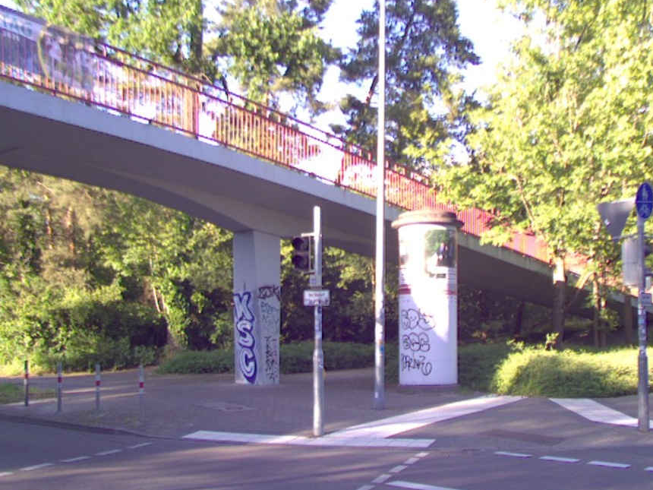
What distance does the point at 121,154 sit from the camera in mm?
15446

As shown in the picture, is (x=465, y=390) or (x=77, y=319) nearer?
(x=465, y=390)

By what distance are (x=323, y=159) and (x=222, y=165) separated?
346 centimetres

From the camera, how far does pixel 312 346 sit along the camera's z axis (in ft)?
98.6

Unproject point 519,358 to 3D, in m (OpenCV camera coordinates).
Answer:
(4.66, 2.66, 18.02)

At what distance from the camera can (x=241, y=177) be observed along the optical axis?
674 inches

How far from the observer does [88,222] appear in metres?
26.9

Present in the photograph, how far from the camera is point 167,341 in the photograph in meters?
29.2

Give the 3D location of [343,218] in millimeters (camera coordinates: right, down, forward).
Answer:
(467, -679, 20424)

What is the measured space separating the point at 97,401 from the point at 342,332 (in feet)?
64.0

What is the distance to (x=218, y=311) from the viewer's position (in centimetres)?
3447

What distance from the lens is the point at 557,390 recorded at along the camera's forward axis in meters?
16.5

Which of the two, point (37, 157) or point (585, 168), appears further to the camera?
point (585, 168)

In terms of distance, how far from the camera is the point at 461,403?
15621 millimetres

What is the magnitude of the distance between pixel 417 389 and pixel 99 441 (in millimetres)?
7708

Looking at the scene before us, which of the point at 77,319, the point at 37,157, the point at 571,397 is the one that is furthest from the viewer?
the point at 77,319

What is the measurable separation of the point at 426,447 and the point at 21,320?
19189 millimetres

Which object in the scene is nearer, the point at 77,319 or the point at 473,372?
the point at 473,372

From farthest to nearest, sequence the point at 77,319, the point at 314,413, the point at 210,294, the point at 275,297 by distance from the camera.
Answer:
the point at 210,294, the point at 77,319, the point at 275,297, the point at 314,413

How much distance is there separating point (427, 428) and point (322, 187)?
810cm

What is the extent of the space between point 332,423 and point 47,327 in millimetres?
17053

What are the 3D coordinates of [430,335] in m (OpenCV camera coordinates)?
(2.34, 1.97, 16.89)

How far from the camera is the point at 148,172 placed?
16433 millimetres
